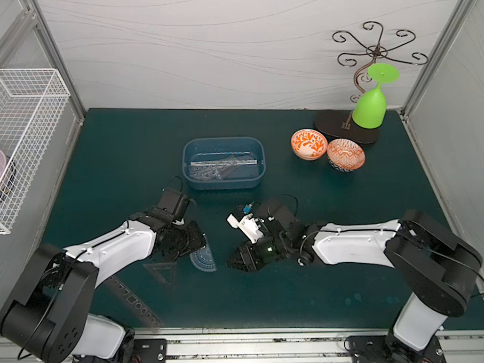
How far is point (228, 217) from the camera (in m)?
0.834
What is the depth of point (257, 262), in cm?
76.9
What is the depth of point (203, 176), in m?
1.054
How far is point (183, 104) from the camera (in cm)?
124.9
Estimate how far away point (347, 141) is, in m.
1.084
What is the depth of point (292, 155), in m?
1.080
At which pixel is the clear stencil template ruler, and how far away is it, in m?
(215, 170), 1.064 m
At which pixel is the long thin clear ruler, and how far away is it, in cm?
(218, 163), 107.7 cm
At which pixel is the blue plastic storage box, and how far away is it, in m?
(209, 163), 1.080 m
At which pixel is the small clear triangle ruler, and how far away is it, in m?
(168, 277), 0.868 m
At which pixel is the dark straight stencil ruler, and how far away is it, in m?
(145, 312), 0.815 m
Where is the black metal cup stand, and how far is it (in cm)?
(339, 125), 117.3 cm
